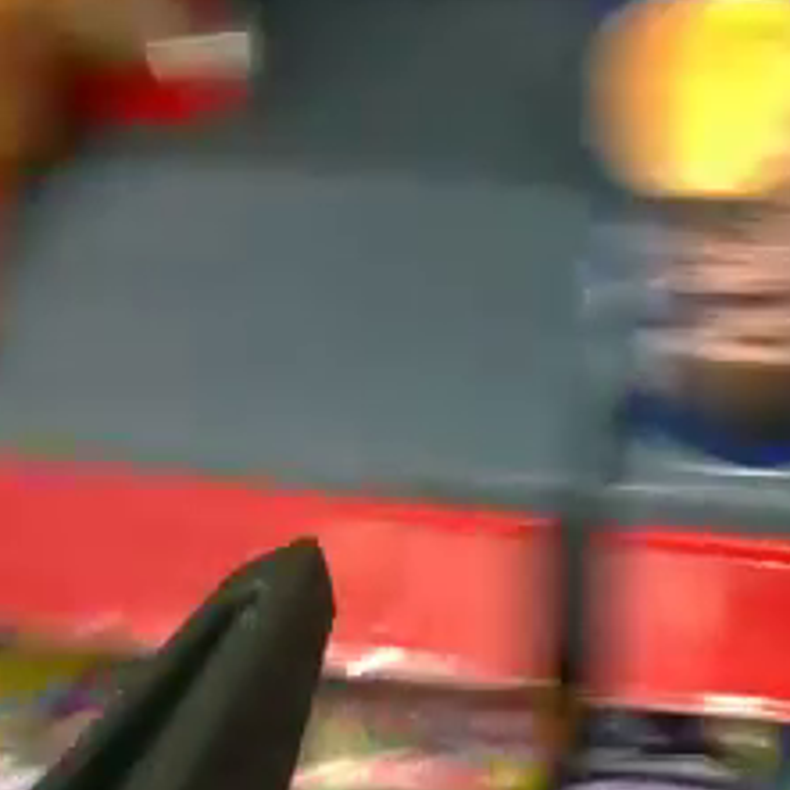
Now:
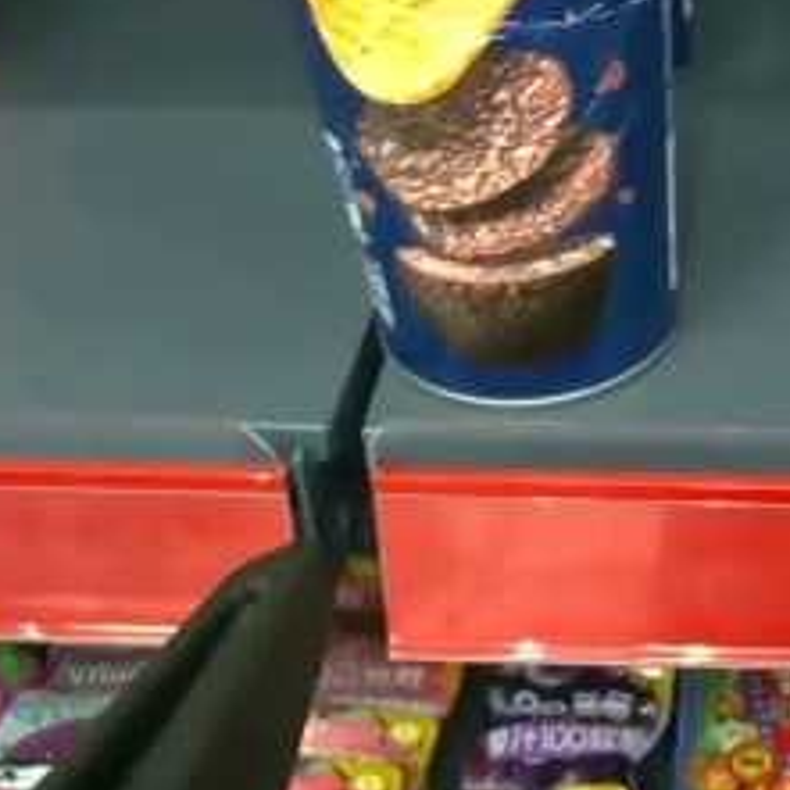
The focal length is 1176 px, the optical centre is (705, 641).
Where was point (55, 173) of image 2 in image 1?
[309, 229]
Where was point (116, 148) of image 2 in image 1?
[364, 210]
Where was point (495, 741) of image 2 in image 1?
out of view
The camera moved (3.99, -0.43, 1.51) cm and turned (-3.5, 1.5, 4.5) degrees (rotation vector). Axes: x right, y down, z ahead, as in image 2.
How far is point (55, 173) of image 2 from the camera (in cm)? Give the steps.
In image 1: (309, 229)
Lens distortion: too large to triangulate
Depth by eye ≈ 30.3 cm
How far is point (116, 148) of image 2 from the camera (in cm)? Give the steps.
In image 1: (364, 210)
Lens distortion: small
With the camera's turn undone = (364, 210) rotated by (3.5, -1.5, -4.5) degrees = (285, 153)
Shift in x = 285 - 116 = 169 px
Pixels from centre = 285 - 705 = -420 px
Depth = (focal length × move right - pixels from centre × move ahead) / shift = (1176 × 3.99 - (-420) × 1.51) / 169 = (4692.24 - (-634.2)) / 169 = 5326.44 / 169 = 31.5 cm
